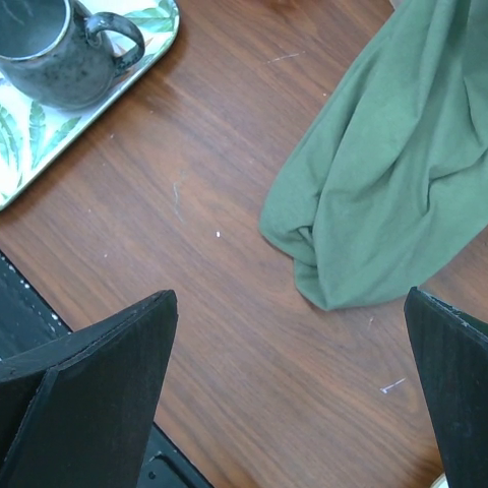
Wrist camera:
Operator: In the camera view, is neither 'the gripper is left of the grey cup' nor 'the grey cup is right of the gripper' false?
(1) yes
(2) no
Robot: (2) no
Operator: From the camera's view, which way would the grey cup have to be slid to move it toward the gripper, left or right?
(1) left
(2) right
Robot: (2) right
